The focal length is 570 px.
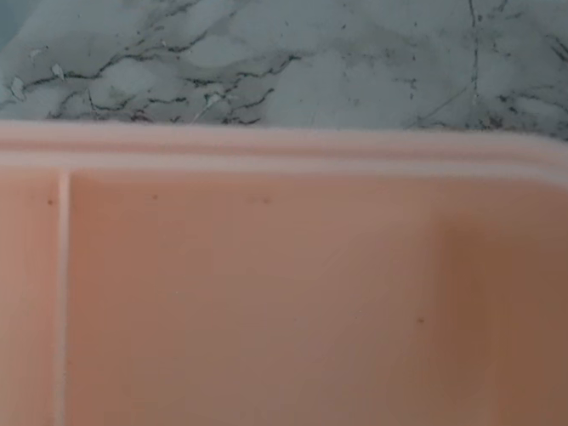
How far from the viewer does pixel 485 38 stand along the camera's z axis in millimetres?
311

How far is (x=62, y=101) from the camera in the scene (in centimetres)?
24.3

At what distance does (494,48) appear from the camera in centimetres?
31.2

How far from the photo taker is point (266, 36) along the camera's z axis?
277 millimetres

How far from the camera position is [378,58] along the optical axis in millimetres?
294

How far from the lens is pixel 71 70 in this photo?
0.245 m

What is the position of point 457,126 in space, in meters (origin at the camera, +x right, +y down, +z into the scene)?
(0.068, -0.034, 0.304)

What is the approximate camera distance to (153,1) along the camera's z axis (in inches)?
10.27

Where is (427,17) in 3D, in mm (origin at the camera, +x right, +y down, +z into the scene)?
(55, -78, 303)

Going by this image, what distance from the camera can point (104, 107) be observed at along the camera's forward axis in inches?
9.80

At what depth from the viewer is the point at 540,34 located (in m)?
0.320

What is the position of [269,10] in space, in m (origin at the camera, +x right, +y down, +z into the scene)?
(-0.010, -0.083, 0.279)
